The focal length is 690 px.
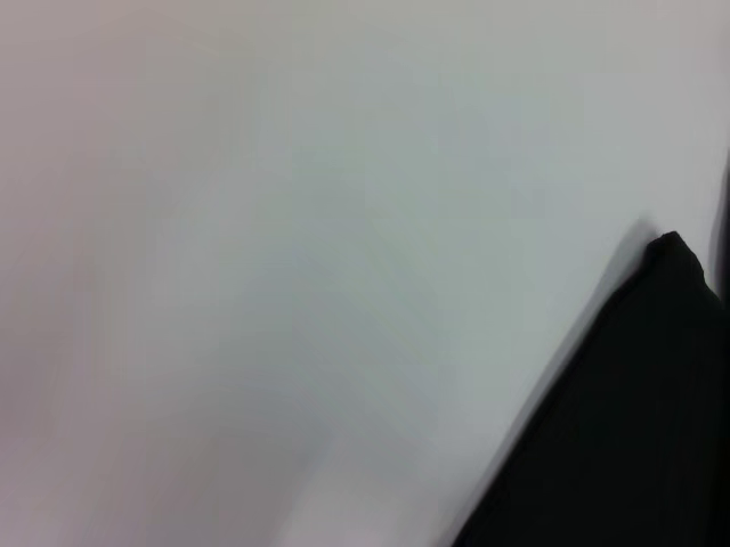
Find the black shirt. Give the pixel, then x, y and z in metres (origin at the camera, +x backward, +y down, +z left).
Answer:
(622,433), at (-0.231, 0.052, -0.087)

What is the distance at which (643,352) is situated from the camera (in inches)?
9.55

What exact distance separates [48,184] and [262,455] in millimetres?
79

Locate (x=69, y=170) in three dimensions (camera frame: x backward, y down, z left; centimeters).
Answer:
(-15.6, -2.4, 6.4)

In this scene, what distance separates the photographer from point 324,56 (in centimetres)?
19.8

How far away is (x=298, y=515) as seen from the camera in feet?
0.560

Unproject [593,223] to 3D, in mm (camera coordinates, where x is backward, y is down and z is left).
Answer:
(-248, -19, -84)

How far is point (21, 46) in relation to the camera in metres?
0.155

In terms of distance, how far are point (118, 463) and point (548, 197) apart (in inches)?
6.31

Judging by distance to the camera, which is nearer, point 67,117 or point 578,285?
point 67,117

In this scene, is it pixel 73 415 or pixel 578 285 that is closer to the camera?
pixel 73 415

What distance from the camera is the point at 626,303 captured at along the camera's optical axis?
0.796ft

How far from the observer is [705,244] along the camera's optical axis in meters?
0.283

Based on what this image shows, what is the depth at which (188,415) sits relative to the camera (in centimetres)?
16.1

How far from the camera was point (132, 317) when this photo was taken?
15.8cm

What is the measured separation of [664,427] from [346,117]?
15.3cm

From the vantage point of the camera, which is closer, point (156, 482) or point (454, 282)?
point (156, 482)

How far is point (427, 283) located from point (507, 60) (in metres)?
0.088
